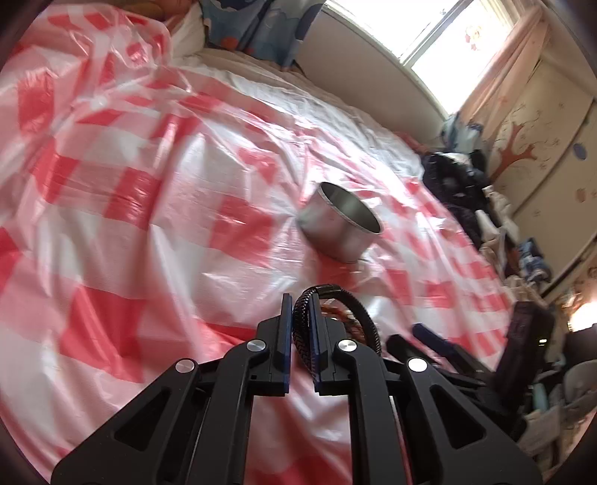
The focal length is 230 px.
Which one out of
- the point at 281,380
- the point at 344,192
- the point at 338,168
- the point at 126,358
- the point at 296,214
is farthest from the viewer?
the point at 338,168

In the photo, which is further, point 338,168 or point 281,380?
point 338,168

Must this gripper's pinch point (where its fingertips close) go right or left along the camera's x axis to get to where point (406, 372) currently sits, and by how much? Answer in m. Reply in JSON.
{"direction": "right", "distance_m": 0.038}

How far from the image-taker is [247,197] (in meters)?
0.205

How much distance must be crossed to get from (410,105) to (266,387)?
1459 mm

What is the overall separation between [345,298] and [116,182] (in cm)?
20.5

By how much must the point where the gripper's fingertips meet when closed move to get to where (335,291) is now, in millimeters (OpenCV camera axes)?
(27, -1, 25)

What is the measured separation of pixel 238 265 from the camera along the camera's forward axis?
6.77 inches

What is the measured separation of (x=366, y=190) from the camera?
0.432 m

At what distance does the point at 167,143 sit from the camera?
0.191 m

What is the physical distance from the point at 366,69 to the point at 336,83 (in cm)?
18.8

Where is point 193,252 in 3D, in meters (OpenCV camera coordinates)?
(-0.073, 0.007, 0.152)

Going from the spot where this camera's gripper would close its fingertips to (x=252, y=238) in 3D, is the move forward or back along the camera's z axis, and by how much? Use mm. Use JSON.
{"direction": "forward", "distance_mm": 64}

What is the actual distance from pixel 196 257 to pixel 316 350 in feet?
0.364

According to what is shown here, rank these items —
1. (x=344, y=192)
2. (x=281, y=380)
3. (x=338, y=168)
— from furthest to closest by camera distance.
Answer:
1. (x=338, y=168)
2. (x=344, y=192)
3. (x=281, y=380)

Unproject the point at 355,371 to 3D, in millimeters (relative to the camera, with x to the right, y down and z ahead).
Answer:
(20, 43, 67)

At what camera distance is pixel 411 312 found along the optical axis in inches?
10.63

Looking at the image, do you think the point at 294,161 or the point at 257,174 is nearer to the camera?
the point at 257,174

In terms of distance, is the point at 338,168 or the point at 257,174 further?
the point at 338,168

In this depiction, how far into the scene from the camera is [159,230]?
0.134m

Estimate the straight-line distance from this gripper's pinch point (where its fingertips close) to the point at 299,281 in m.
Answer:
0.071

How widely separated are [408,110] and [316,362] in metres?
1.437

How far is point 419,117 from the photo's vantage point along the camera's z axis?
3.618 ft

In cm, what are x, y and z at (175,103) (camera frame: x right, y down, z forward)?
(-16.5, -19.0, 23.9)

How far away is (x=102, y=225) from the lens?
0.123 meters

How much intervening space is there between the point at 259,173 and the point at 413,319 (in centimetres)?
26.5

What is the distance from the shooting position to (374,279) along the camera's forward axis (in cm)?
26.5
